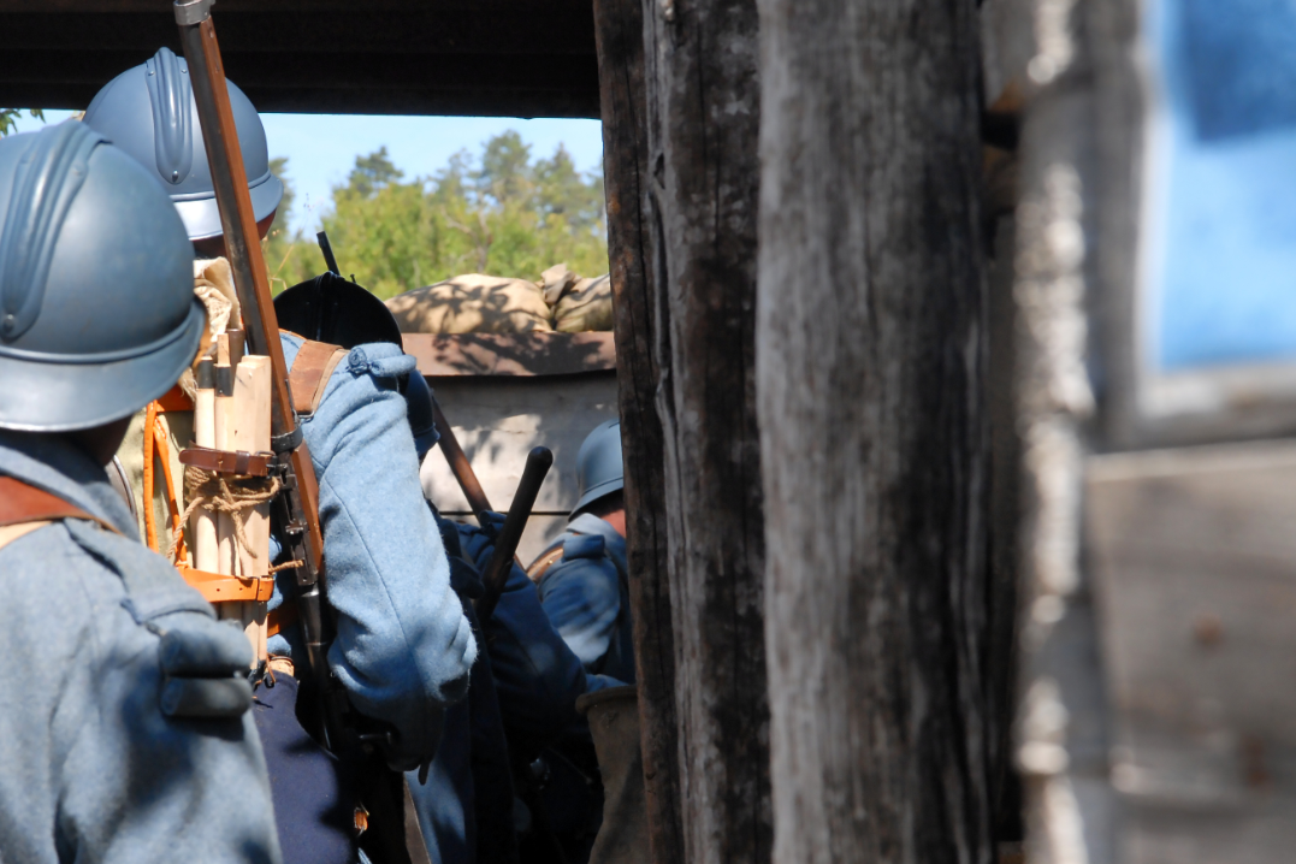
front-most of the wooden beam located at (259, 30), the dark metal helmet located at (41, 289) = The dark metal helmet
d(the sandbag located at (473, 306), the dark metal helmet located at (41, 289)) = 3.1 m
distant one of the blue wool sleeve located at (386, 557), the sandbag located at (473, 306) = The sandbag
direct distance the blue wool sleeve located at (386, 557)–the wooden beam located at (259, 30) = 1.2 m
